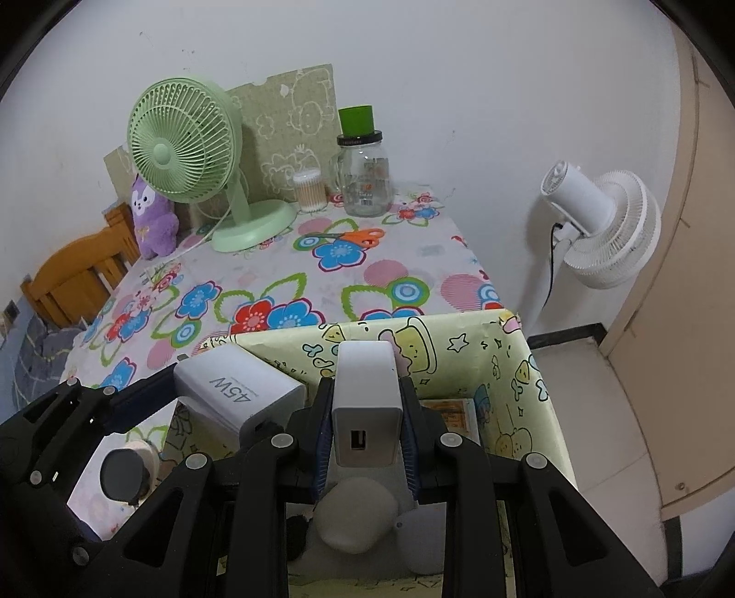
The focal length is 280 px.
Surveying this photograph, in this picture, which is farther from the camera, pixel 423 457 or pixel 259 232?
pixel 259 232

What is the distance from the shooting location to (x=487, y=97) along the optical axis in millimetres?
409

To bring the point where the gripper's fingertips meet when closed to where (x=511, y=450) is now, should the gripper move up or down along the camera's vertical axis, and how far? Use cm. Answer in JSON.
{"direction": "down", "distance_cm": 3.8}

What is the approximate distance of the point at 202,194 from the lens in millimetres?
358

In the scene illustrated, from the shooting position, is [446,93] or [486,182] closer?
[446,93]

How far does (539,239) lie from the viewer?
65.3 cm

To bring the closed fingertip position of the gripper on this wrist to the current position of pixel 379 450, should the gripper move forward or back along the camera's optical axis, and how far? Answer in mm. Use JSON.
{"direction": "back", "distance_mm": 23}

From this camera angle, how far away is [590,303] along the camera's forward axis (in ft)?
2.834

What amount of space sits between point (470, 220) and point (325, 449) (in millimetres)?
654

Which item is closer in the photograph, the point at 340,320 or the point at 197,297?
the point at 340,320

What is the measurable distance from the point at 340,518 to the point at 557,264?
2.076 ft

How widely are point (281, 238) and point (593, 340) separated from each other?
1375mm

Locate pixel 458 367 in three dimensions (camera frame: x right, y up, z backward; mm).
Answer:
(60, -33, -173)

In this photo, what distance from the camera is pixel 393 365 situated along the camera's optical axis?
11.8cm

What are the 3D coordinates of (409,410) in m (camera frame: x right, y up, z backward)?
(0.016, -0.033, -0.094)

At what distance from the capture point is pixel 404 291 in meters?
0.317

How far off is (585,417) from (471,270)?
0.980 meters

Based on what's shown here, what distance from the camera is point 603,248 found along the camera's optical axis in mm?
397

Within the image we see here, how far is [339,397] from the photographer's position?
0.328ft

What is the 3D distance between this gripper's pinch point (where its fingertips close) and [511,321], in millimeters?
90

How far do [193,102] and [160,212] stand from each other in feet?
1.031

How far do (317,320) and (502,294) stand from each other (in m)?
0.678

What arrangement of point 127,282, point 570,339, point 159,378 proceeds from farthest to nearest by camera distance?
1. point 570,339
2. point 127,282
3. point 159,378

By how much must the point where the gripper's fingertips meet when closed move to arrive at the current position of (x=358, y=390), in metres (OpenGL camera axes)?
(-0.004, 0.008, 0.026)

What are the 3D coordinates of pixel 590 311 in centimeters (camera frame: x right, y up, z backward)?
(93.1, 1.7, -89.6)

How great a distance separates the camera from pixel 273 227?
1.506 feet

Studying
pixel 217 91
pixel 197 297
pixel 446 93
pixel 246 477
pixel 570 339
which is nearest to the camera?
pixel 246 477
